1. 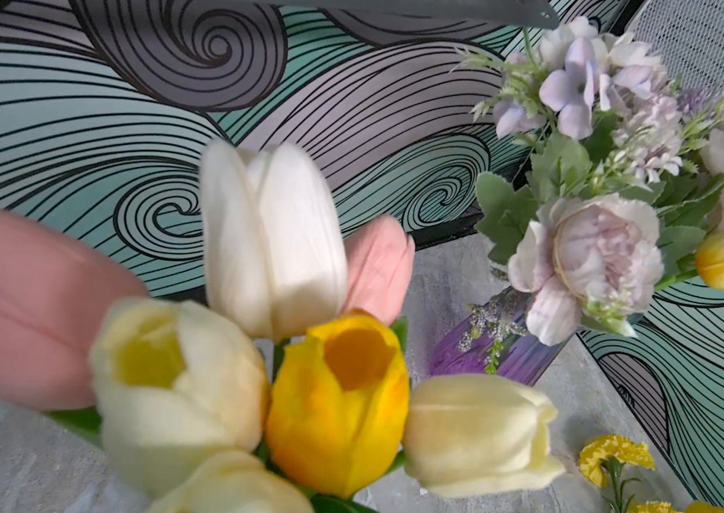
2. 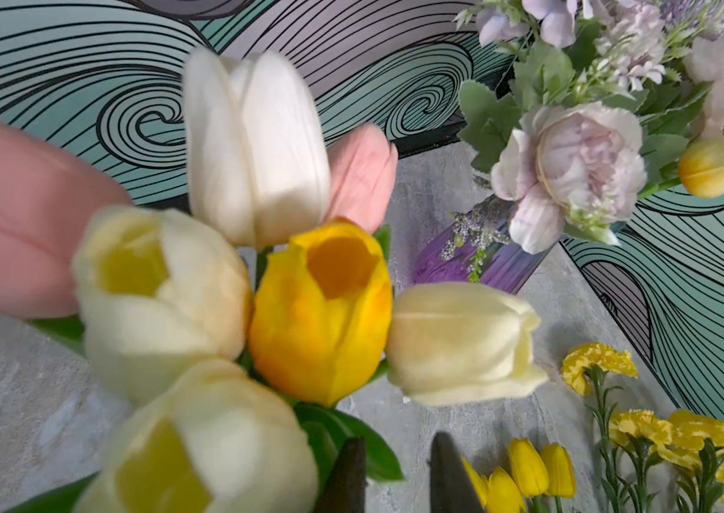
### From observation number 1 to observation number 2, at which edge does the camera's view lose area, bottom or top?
top

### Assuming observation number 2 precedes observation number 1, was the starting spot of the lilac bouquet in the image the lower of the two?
no

